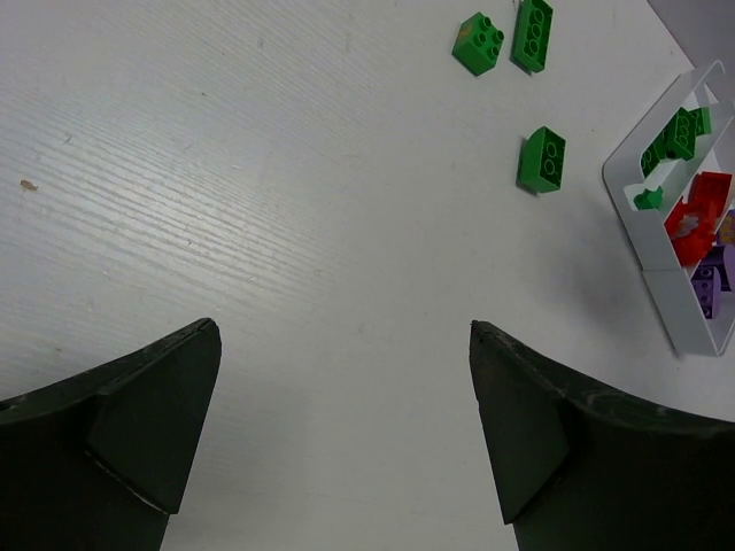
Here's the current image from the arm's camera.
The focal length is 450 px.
1. If you trim the photo inward from its left edge, which gets cut off first, the studded green brick at pixel (682, 126) or the green lego at pixel (478, 45)?
the green lego
2. Which side of the studded green brick at pixel (682, 126) would I tap, left or right as seen in the image, to move it closer to the small green brick at pixel (532, 35)?
right
3. Pushing the small green brick at pixel (532, 35) from its right side in the image, would it travel toward the middle or the edge of the photo?
the middle
4. If y increases upward from the bottom of the image, is the y of the studded green brick at pixel (682, 126) minus the y of the small green brick at pixel (532, 35) negative or positive?
negative
